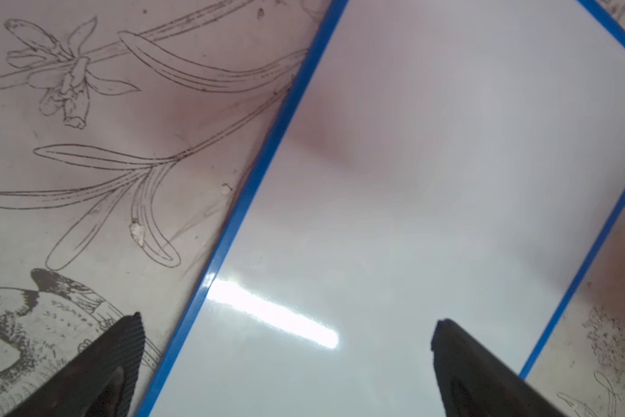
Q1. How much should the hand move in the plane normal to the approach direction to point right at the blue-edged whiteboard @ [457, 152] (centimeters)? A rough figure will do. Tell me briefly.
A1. It's 9 cm to the right and 2 cm up.

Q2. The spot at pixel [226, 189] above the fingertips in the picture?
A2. Yes.

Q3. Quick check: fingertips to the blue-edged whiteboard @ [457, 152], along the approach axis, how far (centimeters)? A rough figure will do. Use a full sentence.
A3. The gripper's remaining advance to be level with the blue-edged whiteboard @ [457, 152] is 8 cm.

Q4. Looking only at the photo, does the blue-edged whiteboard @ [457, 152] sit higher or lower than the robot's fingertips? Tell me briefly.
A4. In the photo, the blue-edged whiteboard @ [457, 152] appears higher than the robot's fingertips.

